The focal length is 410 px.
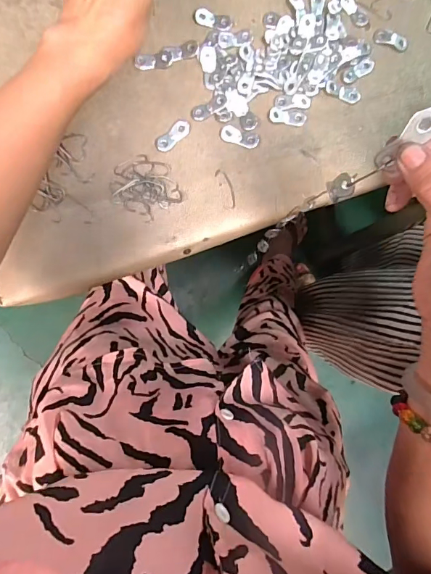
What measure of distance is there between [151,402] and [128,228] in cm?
16.4

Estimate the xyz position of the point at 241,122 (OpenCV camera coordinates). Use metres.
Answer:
(0.026, -0.163, 0.410)

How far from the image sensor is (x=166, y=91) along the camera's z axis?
0.407 meters

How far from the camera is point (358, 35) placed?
42.9 cm

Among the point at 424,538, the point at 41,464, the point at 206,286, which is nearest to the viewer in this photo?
the point at 424,538

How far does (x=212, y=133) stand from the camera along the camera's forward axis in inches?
16.05

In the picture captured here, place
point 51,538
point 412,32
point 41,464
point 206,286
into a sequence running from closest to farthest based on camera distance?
point 51,538, point 41,464, point 412,32, point 206,286

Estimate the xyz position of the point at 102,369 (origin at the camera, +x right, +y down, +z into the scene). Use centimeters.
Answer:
(-11.5, 8.5, 42.3)

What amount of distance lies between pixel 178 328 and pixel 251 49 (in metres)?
0.348

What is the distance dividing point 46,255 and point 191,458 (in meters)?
0.222

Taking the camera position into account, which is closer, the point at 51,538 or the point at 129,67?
the point at 51,538

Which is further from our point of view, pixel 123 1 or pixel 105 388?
pixel 105 388

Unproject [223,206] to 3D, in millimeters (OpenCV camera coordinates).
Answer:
(8, -79, 403)

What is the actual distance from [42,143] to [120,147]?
4.97 inches

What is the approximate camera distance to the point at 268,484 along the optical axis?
1.101ft

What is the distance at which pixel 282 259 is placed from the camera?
3.426 ft

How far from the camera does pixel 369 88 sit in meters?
0.431

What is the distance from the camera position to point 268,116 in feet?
1.360

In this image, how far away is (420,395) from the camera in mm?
268

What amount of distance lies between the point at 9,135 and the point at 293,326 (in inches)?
21.76

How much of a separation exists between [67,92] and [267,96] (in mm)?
212

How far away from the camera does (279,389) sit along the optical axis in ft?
1.549

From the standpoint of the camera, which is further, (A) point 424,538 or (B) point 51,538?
(A) point 424,538
